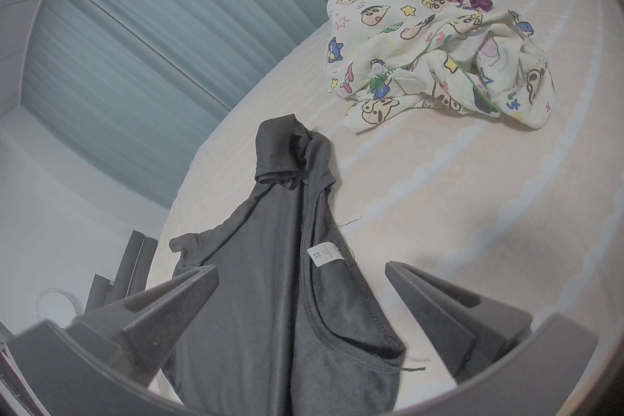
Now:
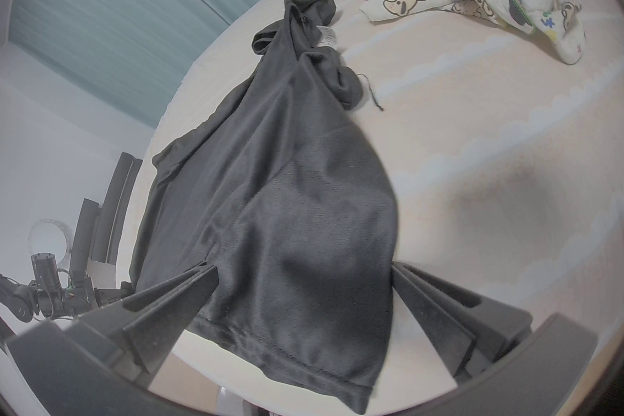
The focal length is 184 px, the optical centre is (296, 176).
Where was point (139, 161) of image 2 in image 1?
[153, 241]
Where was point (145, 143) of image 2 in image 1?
[159, 225]
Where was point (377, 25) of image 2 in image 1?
[360, 135]
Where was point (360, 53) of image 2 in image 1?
[349, 168]
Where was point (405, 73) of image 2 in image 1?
[388, 193]
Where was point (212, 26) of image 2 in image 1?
[214, 113]
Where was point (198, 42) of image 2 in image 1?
[202, 127]
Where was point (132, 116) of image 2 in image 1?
[143, 195]
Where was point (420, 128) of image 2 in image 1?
[403, 249]
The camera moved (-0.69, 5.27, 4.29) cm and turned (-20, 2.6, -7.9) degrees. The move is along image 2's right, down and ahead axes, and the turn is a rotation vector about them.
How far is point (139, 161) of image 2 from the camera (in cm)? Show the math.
Same point in image 1: (153, 241)
Lens distortion: too large to triangulate
Depth ≈ 172.4 cm
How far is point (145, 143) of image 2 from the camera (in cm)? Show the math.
Same point in image 1: (159, 225)
Lens distortion: too large to triangulate
Depth ≈ 186.2 cm
